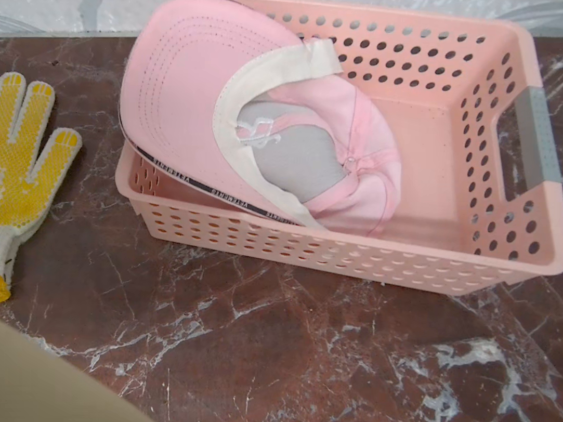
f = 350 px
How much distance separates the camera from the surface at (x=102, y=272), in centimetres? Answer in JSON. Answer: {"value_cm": 27.9}
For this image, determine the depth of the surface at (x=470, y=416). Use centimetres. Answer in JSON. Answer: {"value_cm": 29.0}
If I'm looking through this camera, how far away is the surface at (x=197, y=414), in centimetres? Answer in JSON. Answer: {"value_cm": 24.7}
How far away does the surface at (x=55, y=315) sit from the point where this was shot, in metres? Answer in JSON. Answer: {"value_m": 0.254}
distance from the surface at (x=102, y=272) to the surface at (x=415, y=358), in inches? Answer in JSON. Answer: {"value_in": 10.5}
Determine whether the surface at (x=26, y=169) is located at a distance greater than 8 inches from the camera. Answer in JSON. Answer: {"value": true}
